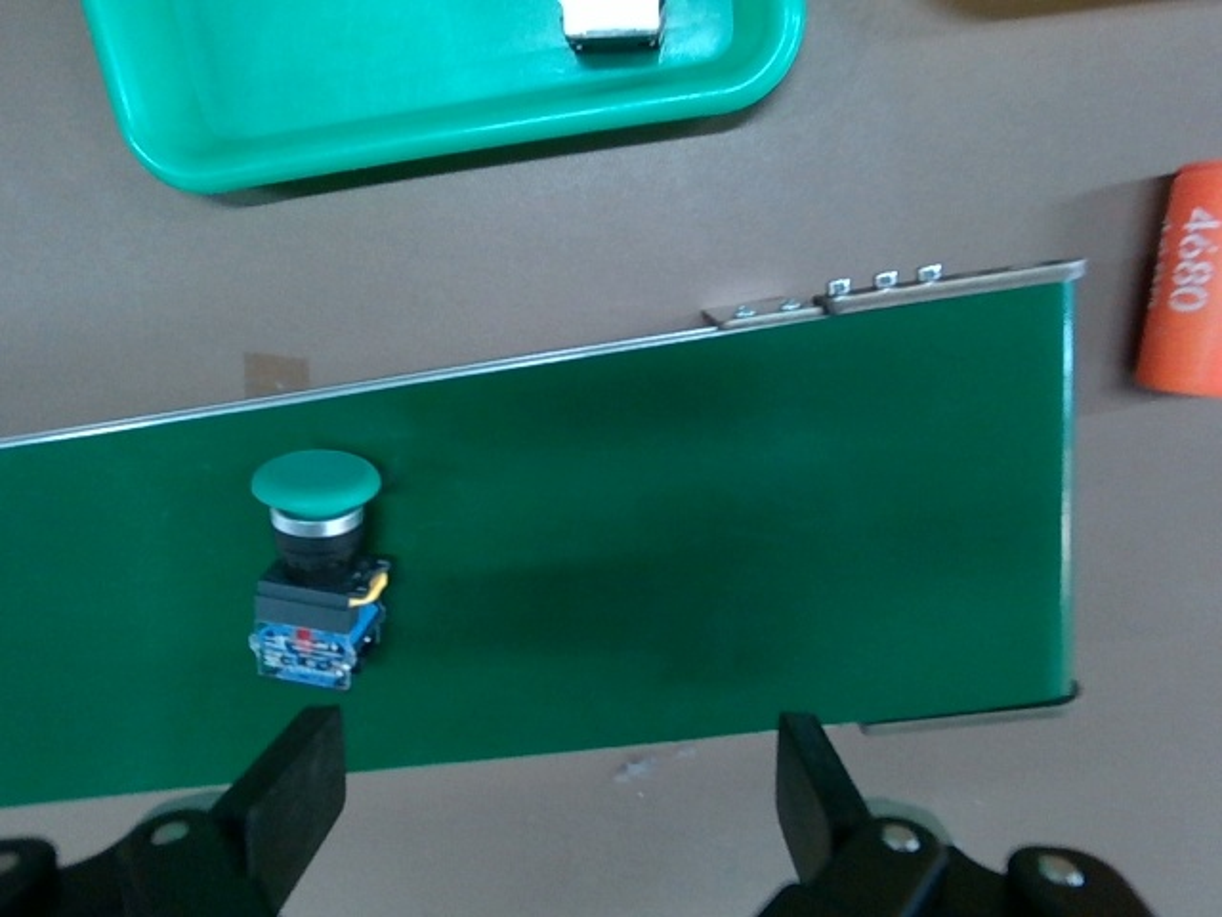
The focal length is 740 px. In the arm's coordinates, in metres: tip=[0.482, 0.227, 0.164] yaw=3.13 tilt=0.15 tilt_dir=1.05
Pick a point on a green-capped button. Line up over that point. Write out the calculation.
Green-capped button: pixel (312, 482)
Going straight down, the gripper lands at: (603, 562)
Error right in the picture ≈ -0.096 m
Error up in the picture ≈ 0.033 m
Picture right, in the arm's axes = (cos(yaw), sin(yaw)) = (cos(3.13), sin(3.13)) = (-1.000, 0.012)
Picture up, in the arm's axes = (-sin(yaw), cos(yaw)) = (-0.012, -1.000)
Move = error right × picture right + error up × picture up = -0.096 × (-1.000, 0.012) + 0.033 × (-0.012, -1.000) = (0.096, -0.034) m
New position = tip + move = (0.482, 0.227) + (0.096, -0.034) = (0.578, 0.193) m
Distance to move = √(0.096² + (-0.034)²) = 0.102 m
Lined up before the move (within 0.02 m)? 0.102 ≥ 0.02, so no
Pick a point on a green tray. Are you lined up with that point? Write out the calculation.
Green tray: pixel (235, 94)
Going straight down, the gripper lands at: (603, 562)
Error right in the picture ≈ -0.148 m
Error up in the picture ≈ 0.170 m
Picture right, in the arm's axes = (cos(yaw), sin(yaw)) = (cos(3.13), sin(3.13)) = (-1.000, 0.012)
Picture up, in the arm's axes = (-sin(yaw), cos(yaw)) = (-0.012, -1.000)
Move = error right × picture right + error up × picture up = -0.148 × (-1.000, 0.012) + 0.170 × (-0.012, -1.000) = (0.146, -0.172) m
New position = tip + move = (0.482, 0.227) + (0.146, -0.172) = (0.628, 0.055) m
Distance to move = √(0.146² + (-0.172)²) = 0.226 m
Lined up (within 0.02 m)? 0.226 ≥ 0.02, so no
